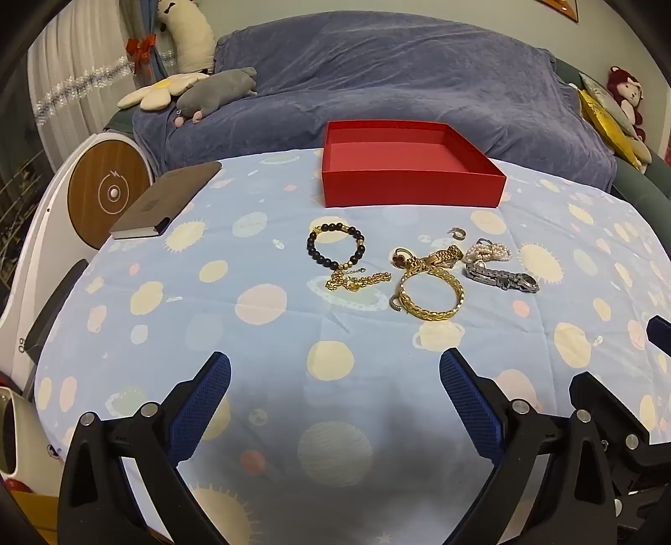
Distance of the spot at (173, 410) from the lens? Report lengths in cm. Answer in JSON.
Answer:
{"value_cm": 6.5}
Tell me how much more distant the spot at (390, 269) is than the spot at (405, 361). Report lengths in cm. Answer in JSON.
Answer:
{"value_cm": 6.0}
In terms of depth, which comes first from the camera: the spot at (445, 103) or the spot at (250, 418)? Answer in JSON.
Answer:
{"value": "spot at (250, 418)"}
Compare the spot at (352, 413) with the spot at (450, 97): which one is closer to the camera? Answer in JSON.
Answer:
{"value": "spot at (352, 413)"}
